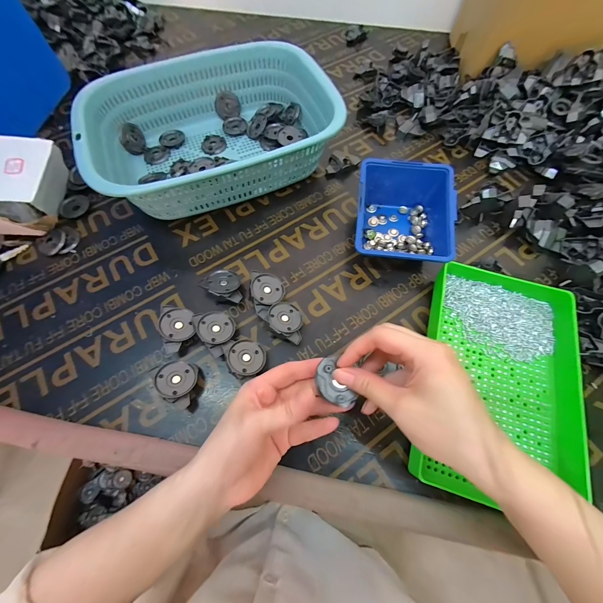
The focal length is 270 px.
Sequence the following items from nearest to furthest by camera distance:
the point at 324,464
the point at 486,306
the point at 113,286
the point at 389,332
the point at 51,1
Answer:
the point at 389,332, the point at 324,464, the point at 486,306, the point at 113,286, the point at 51,1

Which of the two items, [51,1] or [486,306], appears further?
[51,1]

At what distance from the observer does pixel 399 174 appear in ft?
1.48

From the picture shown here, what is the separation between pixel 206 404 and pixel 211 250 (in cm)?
20.8

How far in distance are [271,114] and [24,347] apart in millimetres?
499

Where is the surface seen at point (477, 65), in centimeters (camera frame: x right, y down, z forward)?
(32.8, -44.1, 50.1)

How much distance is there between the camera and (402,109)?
50.4 cm

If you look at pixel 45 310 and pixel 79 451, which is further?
pixel 45 310

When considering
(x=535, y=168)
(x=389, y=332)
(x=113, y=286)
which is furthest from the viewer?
(x=535, y=168)

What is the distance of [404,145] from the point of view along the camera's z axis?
47.1cm

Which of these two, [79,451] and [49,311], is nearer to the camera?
[79,451]

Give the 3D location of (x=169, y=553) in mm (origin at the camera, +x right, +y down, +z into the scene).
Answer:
(-104, 199, 211)

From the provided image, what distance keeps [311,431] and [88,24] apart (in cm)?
87.3

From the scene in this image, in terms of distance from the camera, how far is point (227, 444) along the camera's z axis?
0.697ft

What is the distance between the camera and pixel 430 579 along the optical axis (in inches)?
33.06

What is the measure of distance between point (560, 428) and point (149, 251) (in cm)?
53.6

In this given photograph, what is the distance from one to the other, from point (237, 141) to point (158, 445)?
466 millimetres

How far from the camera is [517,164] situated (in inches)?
17.54

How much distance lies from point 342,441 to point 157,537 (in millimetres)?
179

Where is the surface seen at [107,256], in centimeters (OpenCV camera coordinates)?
(-27.8, -6.4, 38.4)

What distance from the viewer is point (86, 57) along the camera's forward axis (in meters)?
0.54

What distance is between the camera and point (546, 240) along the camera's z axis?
36.9 cm

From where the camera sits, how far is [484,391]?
0.972 feet
